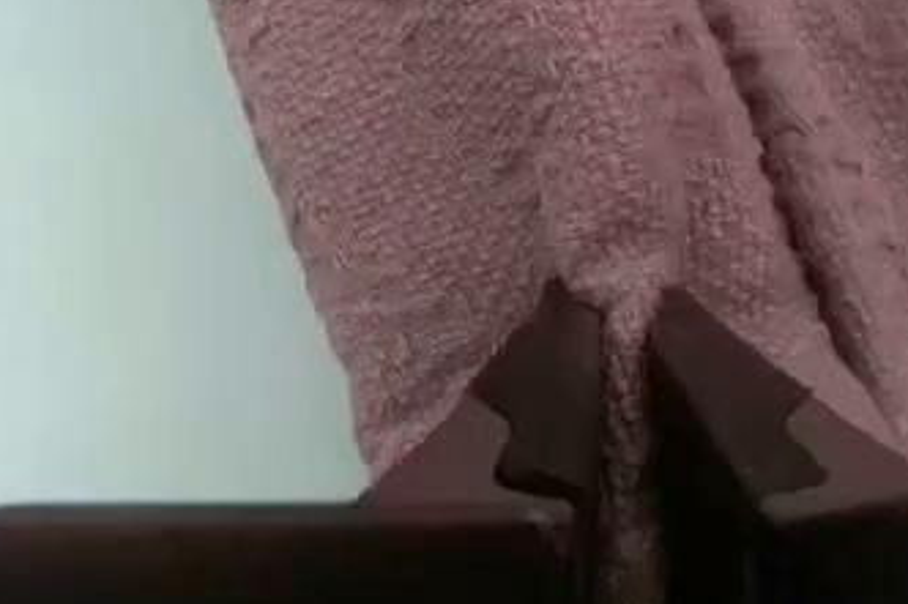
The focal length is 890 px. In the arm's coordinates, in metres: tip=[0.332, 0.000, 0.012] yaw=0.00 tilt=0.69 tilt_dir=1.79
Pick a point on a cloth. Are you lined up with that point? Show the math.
Cloth: at (786, 88)
Where the gripper would land, going straight down: (608, 338)
Gap right in the picture ≈ 0.025 m
Gap up in the picture ≈ 0.032 m
Picture right, in the arm's axes = (cos(yaw), sin(yaw)) = (cos(0.00), sin(0.00)) = (1.000, 0.000)
Picture up, in the arm's axes = (-sin(yaw), cos(yaw)) = (0.000, 1.000)
Move = gap right × picture right + gap up × picture up = 0.025 × (1.000, 0.000) + 0.032 × (0.000, 1.000) = (0.025, 0.032) m
New position = tip + move = (0.332, 0.000) + (0.025, 0.032) = (0.357, 0.032) m
Distance to move = √(0.025² + 0.032²) = 0.041 m
Lined up (within 0.02 m)? 0.041 ≥ 0.02, so no
